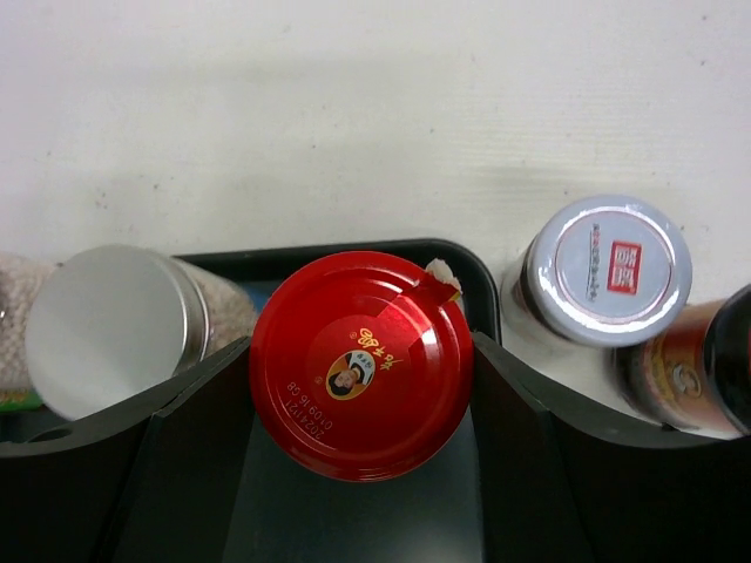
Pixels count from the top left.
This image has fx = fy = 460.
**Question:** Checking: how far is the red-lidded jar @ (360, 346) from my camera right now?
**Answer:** Roughly 125 millimeters.

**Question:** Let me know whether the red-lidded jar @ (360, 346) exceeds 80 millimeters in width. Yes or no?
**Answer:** No

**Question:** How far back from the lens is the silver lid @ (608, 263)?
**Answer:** About 183 millimeters from the camera.

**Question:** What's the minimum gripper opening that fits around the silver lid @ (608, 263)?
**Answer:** The silver lid @ (608, 263): about 63 millimeters.

